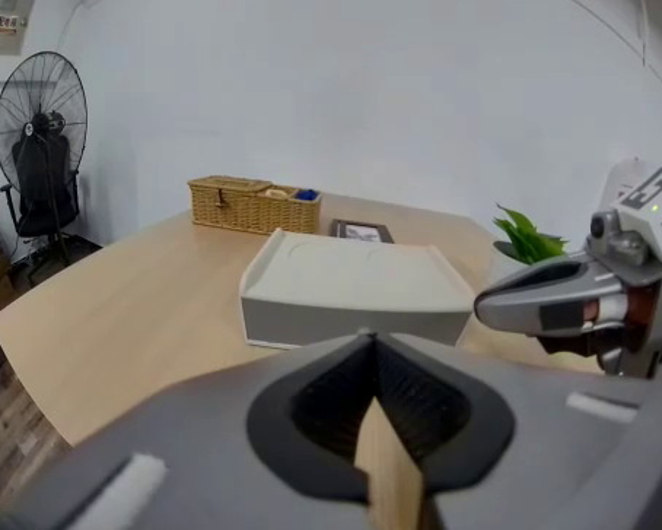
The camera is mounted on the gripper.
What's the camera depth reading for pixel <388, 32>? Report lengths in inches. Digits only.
22.6

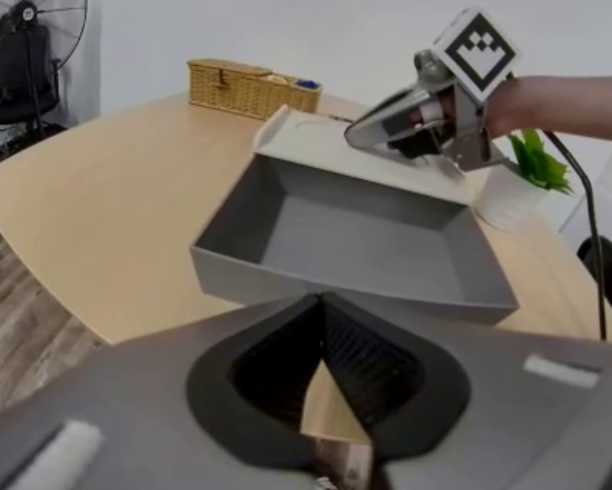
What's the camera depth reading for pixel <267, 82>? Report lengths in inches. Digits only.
15.3

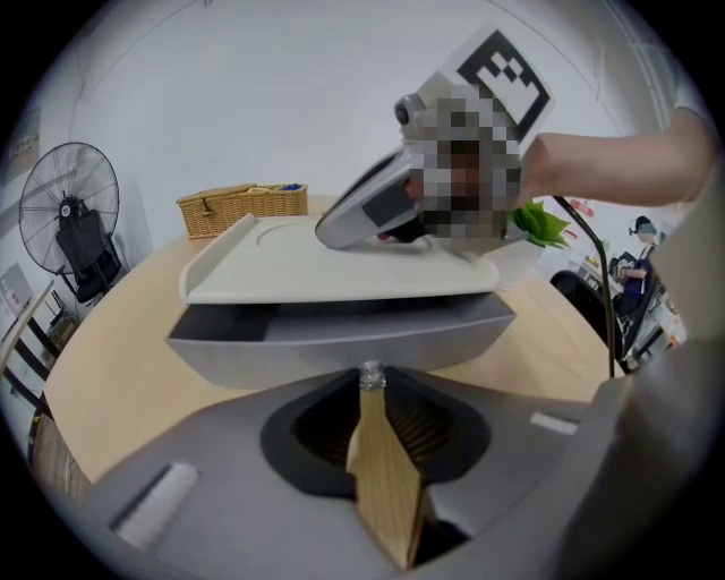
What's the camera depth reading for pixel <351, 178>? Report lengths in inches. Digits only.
27.9

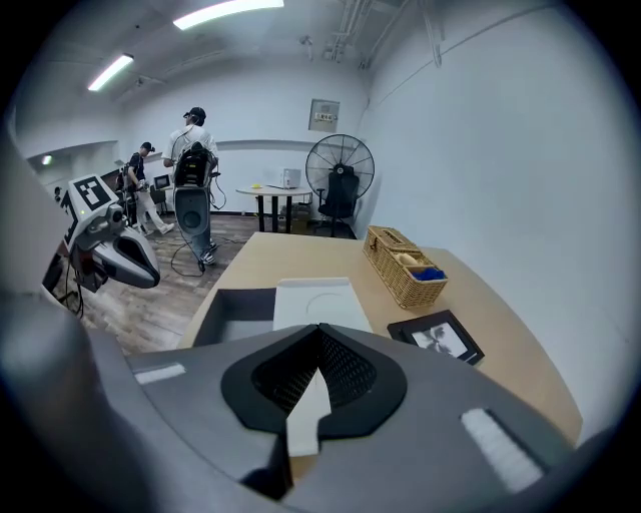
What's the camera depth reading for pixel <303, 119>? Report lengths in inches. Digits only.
80.9

